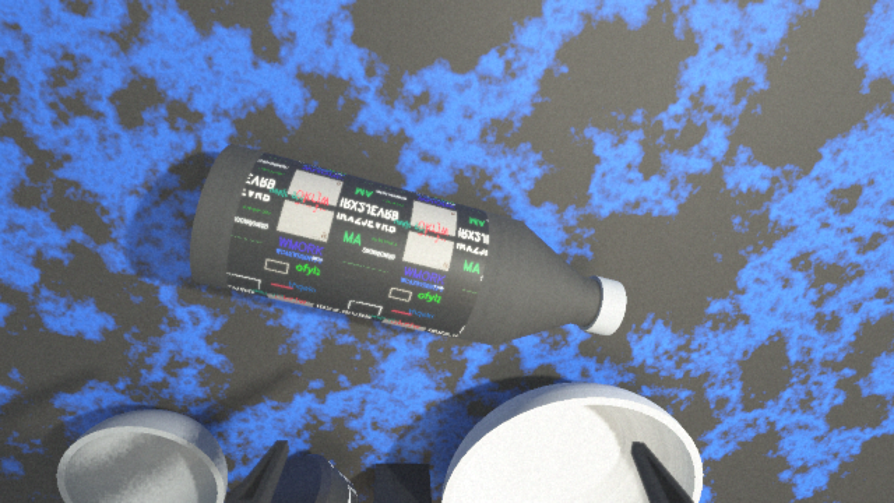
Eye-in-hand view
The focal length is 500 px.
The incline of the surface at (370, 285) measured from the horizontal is 4°.
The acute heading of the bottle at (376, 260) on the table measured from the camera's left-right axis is 17°.
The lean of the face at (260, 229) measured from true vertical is 71°.
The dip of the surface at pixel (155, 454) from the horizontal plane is 0°.
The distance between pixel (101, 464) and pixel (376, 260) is 23.9 centimetres.
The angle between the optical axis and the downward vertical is 23°.
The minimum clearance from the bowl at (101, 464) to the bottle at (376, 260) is 9.9 centimetres.
